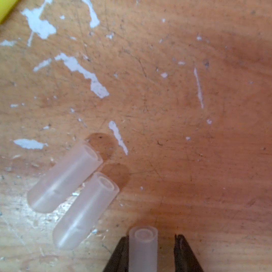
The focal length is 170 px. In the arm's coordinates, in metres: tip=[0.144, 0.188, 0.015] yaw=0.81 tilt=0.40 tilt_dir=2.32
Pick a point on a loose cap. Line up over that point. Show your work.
Loose cap: at (142, 263)
Spot straight below the gripper: (151, 244)
Error right in the image ≈ -0.004 m
Error up in the image ≈ -0.006 m
Image right, in the arm's axes = (cos(yaw), sin(yaw)) = (cos(0.81), sin(0.81)) = (0.689, 0.724)
Image up, in the arm's axes = (-sin(yaw), cos(yaw)) = (-0.724, 0.689)
Move = error right × image right + error up × image up = -0.004 × (0.689, 0.724) + (-0.006) × (-0.724, 0.689) = (0.002, -0.007) m
Target = tip + move = (0.144, 0.188) + (0.002, -0.007) = (0.146, 0.181) m
Distance to move = √(0.002² + (-0.007)²) = 0.007 m
Lined up before the move (within 0.02 m)? 0.007 < 0.02, so yes
